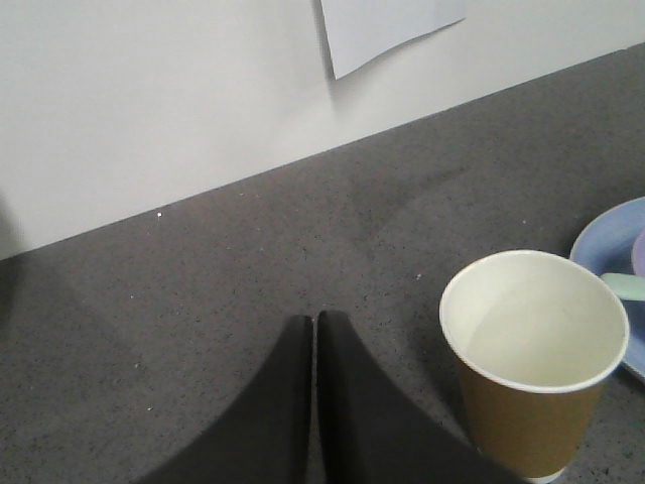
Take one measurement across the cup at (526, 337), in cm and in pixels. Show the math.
Actual span ≈ 12.5 cm
Edge pixels: (475, 443), (565, 259)
Span in the image = √((565 − 475)² + (443 − 259)²) = 205 px
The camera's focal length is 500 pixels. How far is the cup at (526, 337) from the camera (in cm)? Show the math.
Distance from the camera = focal length × actual span ÷ span in the image = 500 × 12.5 ÷ 205 = 30.5 cm
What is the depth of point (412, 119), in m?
0.663
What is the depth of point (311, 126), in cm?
63.6
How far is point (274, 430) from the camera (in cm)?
7.1
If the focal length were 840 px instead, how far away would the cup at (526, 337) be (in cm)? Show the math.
Distance from the camera = focal length × actual span ÷ span in the image = 840 × 12.5 ÷ 205 = 51.2 cm
